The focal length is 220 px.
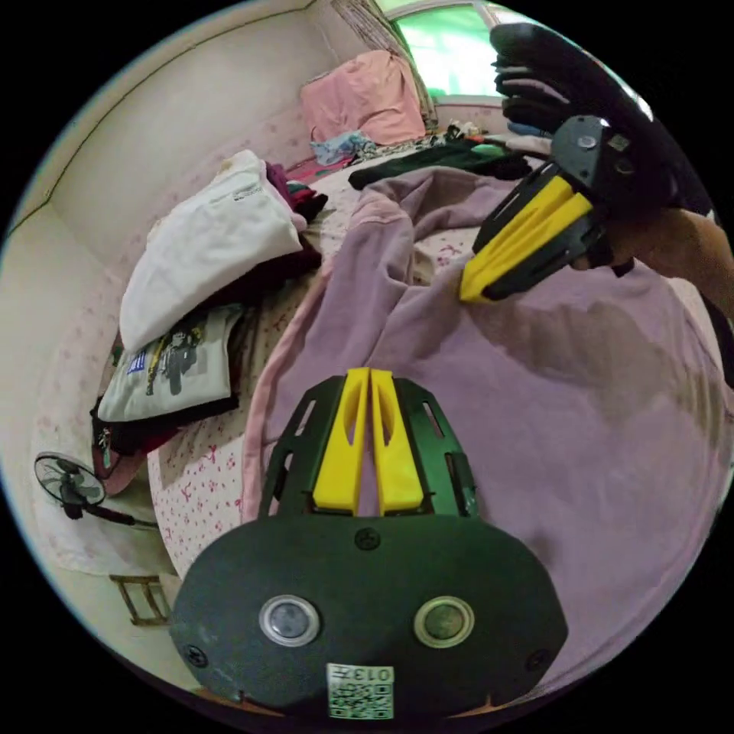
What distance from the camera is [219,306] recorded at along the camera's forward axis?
24.5 centimetres

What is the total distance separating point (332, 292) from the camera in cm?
20.7

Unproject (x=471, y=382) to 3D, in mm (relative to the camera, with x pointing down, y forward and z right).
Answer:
(8, 163, 82)

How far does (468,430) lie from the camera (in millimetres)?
150

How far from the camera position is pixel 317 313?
230mm

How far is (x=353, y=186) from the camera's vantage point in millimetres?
411

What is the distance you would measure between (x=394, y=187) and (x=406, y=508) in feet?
1.112

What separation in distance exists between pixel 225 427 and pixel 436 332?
27.6 centimetres

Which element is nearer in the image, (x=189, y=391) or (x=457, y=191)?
(x=189, y=391)

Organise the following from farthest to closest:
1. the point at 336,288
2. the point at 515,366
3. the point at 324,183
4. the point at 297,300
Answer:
the point at 324,183
the point at 297,300
the point at 336,288
the point at 515,366

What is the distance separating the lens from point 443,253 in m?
0.246

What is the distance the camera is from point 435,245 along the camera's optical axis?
0.255 meters

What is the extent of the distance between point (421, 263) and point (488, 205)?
0.145 metres

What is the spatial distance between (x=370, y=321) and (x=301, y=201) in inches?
14.14

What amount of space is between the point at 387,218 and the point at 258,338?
0.230m

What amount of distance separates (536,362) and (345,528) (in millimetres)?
189

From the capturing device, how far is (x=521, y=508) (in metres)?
0.115

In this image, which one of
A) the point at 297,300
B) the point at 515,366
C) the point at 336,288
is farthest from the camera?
the point at 297,300

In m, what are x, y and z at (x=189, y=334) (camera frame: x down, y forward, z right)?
(-0.048, 0.208, -0.224)

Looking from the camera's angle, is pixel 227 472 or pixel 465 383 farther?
pixel 227 472

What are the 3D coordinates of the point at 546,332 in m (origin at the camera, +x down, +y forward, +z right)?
(-0.038, 0.158, 0.163)

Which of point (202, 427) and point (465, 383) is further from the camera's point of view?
point (202, 427)

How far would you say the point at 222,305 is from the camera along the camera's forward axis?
0.249 m
